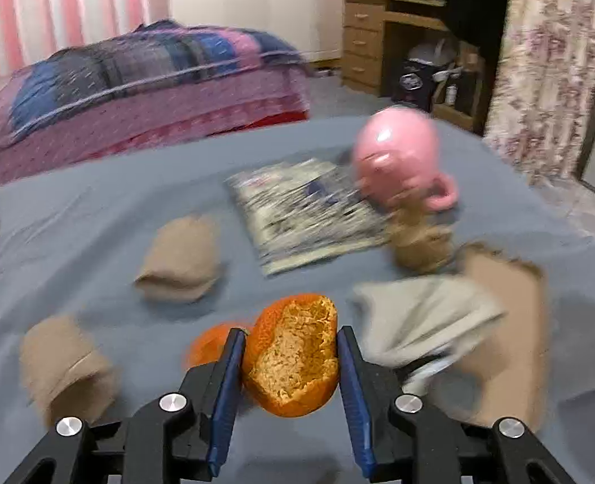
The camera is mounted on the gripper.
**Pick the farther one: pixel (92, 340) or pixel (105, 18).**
Pixel (105, 18).

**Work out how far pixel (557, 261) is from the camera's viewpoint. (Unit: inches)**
Approximately 10 inches.

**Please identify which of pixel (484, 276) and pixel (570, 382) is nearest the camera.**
Pixel (570, 382) is in front.

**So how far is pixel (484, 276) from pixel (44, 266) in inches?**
Close to 14 inches.

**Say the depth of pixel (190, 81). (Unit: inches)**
Maybe 38 inches.

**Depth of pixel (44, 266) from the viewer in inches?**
Estimated at 9 inches.

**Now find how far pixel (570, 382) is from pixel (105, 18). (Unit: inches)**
About 124 inches, straight-line.

